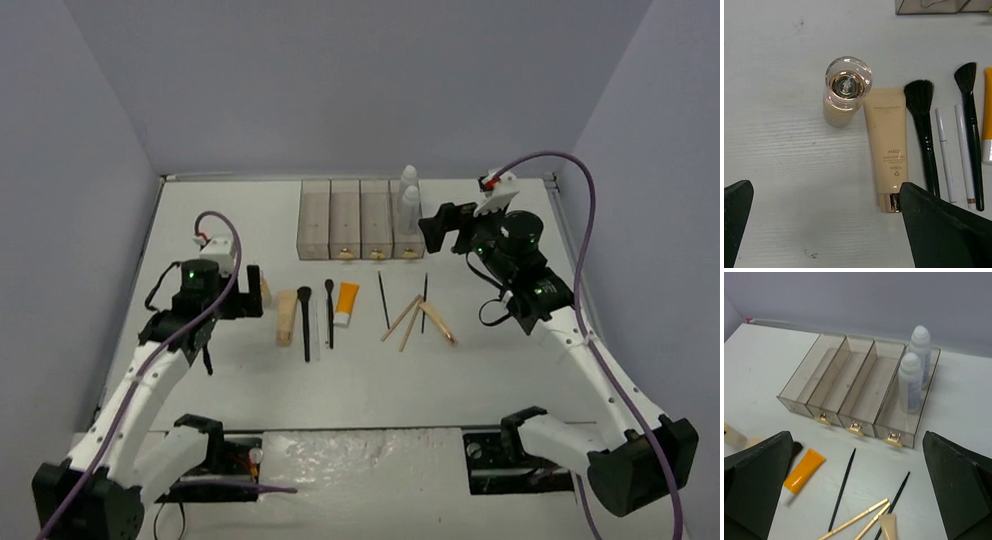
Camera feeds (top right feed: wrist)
How far laterally do the gripper fingers have to travel to be aligned with the beige bottle at 843,90?
=> 1.2 cm right
how far is the hand from the black brush at 922,128 at the finger tips
Options: 18.7 cm | 13.3 cm | 26.3 cm
=> 18.7 cm
Compute the lateral displacement of the beige tube at 887,145 from the center of the fingertips.
Options: 6.2 cm left | 6.2 cm right
=> 6.2 cm right
